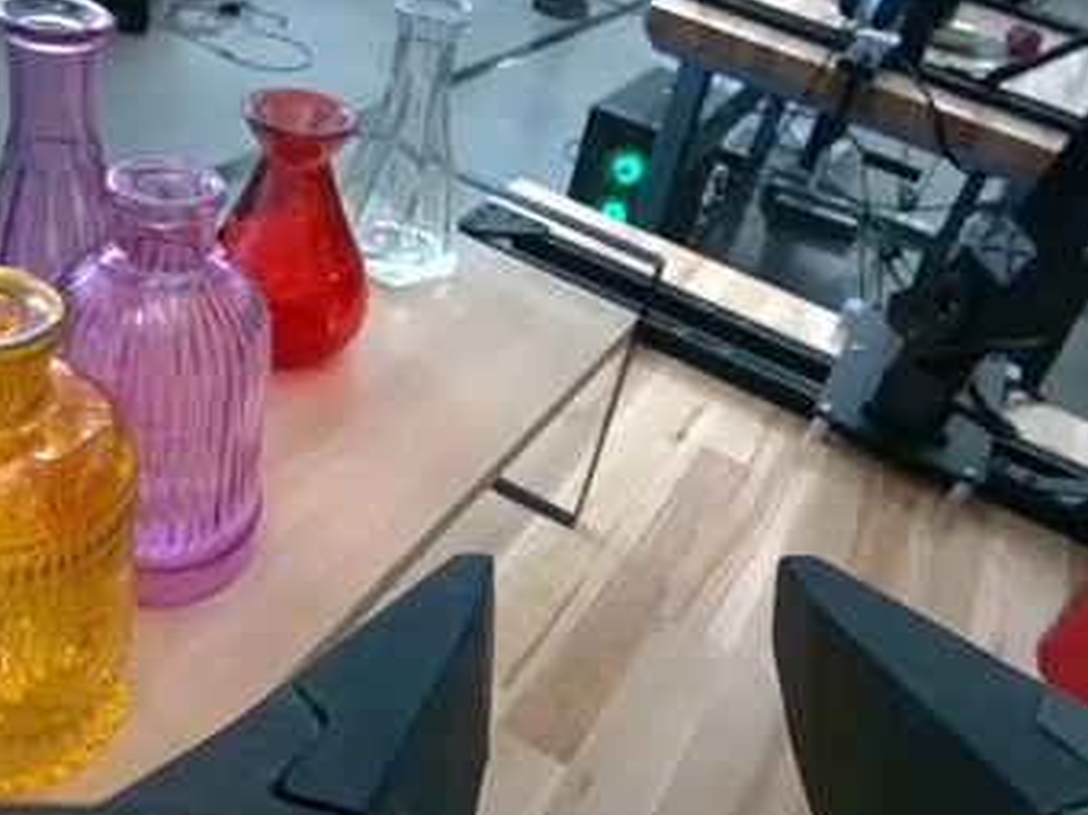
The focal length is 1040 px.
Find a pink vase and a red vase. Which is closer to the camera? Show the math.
Pink vase: pixel (168, 338), depth: about 27.6 cm
Red vase: pixel (287, 239), depth: about 40.7 cm
Compare the depths: 27.6 < 40.7
Closer to the camera: pink vase
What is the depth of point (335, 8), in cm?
395.5
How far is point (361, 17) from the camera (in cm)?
395.7
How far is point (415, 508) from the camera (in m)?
0.383
